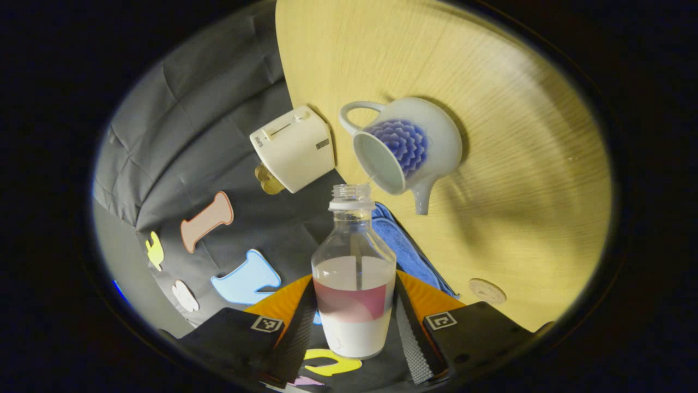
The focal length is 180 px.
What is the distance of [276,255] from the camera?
48.2 cm

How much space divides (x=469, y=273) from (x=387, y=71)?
0.351m

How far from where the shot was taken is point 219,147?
0.536 meters

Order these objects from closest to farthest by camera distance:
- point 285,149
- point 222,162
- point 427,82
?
point 427,82 → point 285,149 → point 222,162

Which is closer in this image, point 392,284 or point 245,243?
point 392,284

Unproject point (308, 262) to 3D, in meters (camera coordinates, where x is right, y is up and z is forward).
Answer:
(-0.124, -0.216, 0.483)

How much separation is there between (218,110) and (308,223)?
59.3 cm

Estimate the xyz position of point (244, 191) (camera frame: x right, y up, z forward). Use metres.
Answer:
(-0.372, 0.031, 0.533)

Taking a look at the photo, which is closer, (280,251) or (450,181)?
(450,181)

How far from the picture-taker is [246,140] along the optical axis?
22.07 inches

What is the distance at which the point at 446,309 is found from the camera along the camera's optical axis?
2.87 inches

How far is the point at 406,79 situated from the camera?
115 millimetres

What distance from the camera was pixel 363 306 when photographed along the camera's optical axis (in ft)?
0.320

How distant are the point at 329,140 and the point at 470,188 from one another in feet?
1.001

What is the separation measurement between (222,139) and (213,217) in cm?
35.5

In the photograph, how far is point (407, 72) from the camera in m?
0.107

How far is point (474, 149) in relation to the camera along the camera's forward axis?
112mm

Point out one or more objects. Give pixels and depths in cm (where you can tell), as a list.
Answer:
- blue cloth (406, 248)
- round coaster (487, 291)
- teapot (406, 147)
- water bottle (354, 284)
- wooden table (518, 164)
- toaster (294, 147): 31.4 cm
